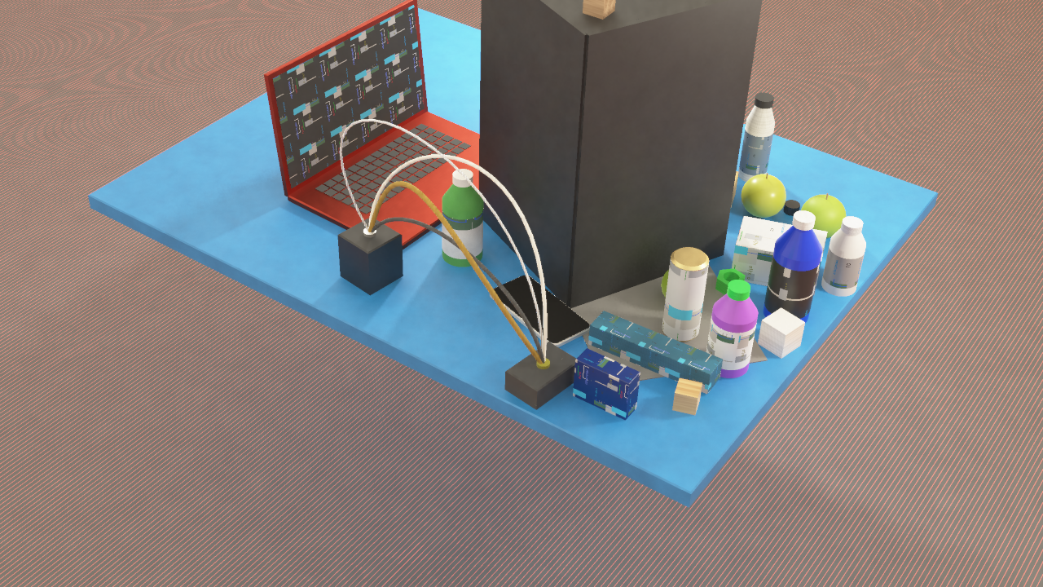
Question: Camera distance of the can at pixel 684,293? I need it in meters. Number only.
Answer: 1.89

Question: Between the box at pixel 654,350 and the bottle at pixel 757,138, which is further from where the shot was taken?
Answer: bottle

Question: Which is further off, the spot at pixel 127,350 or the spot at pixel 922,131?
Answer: spot at pixel 922,131

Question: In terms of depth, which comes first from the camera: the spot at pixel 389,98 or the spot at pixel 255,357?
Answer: spot at pixel 389,98

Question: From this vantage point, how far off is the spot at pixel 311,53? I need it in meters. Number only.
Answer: 2.13

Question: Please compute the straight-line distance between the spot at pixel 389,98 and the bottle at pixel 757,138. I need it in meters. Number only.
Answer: 0.62

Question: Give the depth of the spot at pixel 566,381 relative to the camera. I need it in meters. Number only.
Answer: 1.85

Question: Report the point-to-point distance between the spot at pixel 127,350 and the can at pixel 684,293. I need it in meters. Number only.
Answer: 1.45

